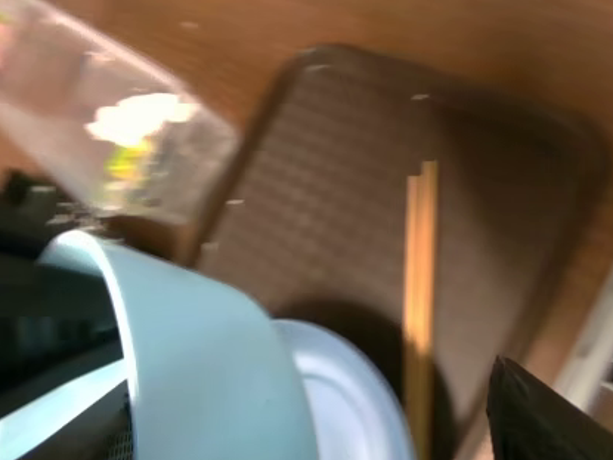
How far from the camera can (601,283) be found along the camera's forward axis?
0.301m

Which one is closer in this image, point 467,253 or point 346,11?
point 467,253

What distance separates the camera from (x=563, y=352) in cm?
30.3

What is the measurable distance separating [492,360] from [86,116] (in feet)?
1.773

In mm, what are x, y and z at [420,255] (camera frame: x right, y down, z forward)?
(88, 19, 363)

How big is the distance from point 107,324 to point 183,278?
57mm

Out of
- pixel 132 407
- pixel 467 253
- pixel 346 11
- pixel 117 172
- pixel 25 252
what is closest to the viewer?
pixel 132 407

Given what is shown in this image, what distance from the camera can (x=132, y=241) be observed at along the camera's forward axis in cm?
52.0

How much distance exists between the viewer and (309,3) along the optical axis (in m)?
0.477

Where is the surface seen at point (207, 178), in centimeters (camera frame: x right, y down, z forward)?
(-9.4, -5.0, 46.6)

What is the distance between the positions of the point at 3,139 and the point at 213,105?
37.0 cm

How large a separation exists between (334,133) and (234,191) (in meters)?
0.113

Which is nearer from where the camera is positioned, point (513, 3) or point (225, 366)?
point (225, 366)

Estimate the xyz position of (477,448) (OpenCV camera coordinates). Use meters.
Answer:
(0.116, 0.147, 0.316)

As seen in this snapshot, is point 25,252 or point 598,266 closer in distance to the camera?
point 25,252

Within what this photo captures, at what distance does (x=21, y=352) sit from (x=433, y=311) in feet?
0.885

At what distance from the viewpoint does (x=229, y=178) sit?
0.471m

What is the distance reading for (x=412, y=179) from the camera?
38.0cm

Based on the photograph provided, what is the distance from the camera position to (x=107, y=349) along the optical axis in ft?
0.497

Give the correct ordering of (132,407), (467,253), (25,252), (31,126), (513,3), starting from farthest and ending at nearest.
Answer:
1. (31,126)
2. (513,3)
3. (467,253)
4. (25,252)
5. (132,407)

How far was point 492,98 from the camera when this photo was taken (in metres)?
0.363

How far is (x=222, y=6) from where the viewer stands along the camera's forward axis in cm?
53.7

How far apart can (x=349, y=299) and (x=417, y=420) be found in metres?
0.103
